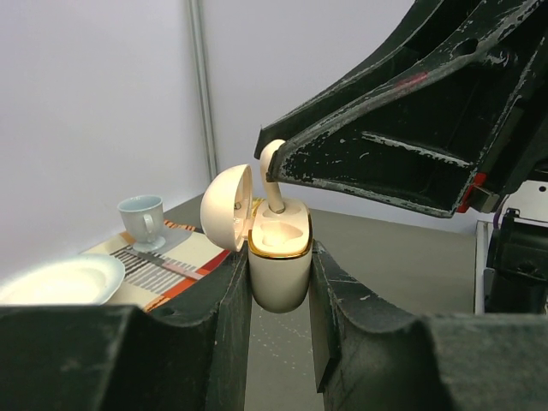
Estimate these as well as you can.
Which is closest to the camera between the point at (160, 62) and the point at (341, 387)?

The point at (341, 387)

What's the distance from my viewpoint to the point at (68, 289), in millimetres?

About 534 mm

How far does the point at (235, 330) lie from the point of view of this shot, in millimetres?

About 87 mm

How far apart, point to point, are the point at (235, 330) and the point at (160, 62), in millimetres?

About 879 mm

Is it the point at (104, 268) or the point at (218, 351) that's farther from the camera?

The point at (104, 268)

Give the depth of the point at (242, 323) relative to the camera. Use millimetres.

About 103 mm

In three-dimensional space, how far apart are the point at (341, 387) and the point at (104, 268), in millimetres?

About 583 mm

